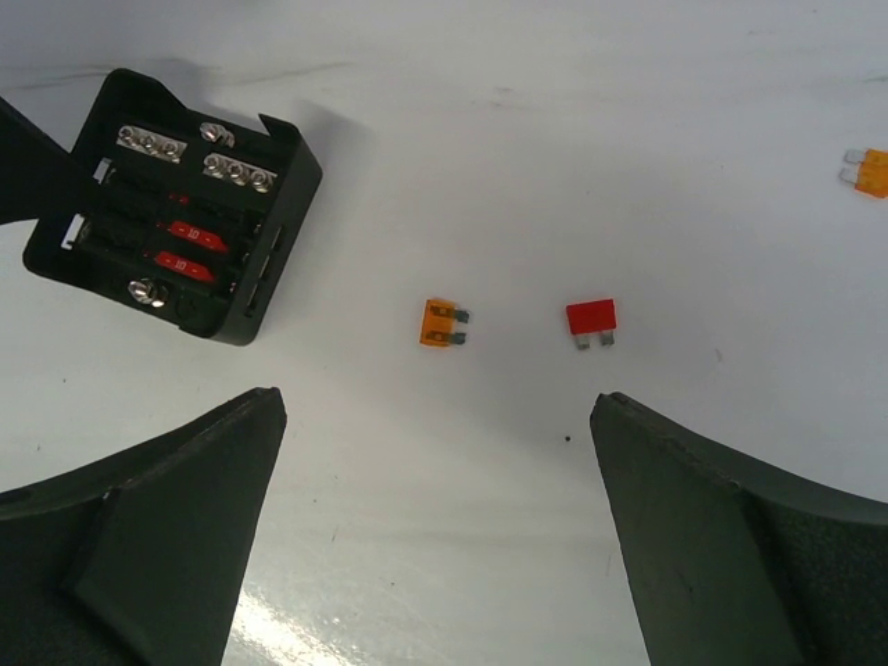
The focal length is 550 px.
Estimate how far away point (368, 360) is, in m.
0.227
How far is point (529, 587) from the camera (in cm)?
21.3
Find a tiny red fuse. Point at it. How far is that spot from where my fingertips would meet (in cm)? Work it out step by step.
Where the fingertips would meet: at (427, 403), depth: about 14.9 cm
Tiny red fuse: at (183, 229), depth: about 20.7 cm
Forward = object depth - fingertip depth = 20.7 - 14.9 = 5.8 cm
Right of the fingertips: about -9.5 cm
Down from the fingertips: about -5.9 cm
Distance = sqrt(forward^2 + right^2 + down^2) = sqrt(5.8^2 + (-9.5)^2 + (-5.9)^2) = 12.6 cm
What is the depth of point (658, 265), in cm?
22.5
